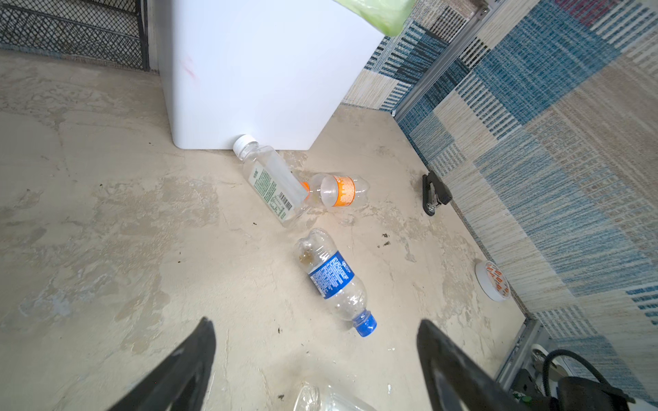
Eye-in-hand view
Operator: How far should the end effector advance along its axis to be level with the bin at (267, 71)?
(A) 13.6 centimetres
(B) 61.3 centimetres
(C) 28.9 centimetres
(D) 6.4 centimetres
Robot: (C) 28.9 centimetres
Operator: lateral offset of the bin at (267, 71) from the gripper fingers?
(A) left: 6.1 centimetres
(B) right: 6.1 centimetres
Robot: (A) left: 6.1 centimetres
Operator: Estimate the vertical offset, in the tool frame, from the end-effector axis to the bin at (267, 71).
(A) down: 9.3 centimetres
(B) up: 9.3 centimetres
Robot: (B) up: 9.3 centimetres
